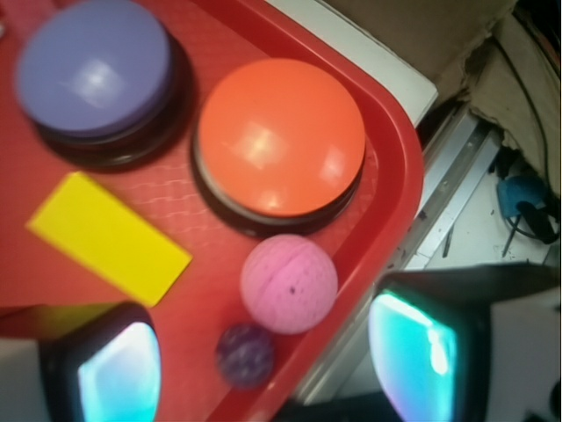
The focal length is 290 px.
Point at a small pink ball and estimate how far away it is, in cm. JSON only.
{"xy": [290, 276], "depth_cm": 10.8}
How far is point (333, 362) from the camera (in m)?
0.133
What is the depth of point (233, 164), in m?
0.116
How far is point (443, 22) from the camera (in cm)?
14.6
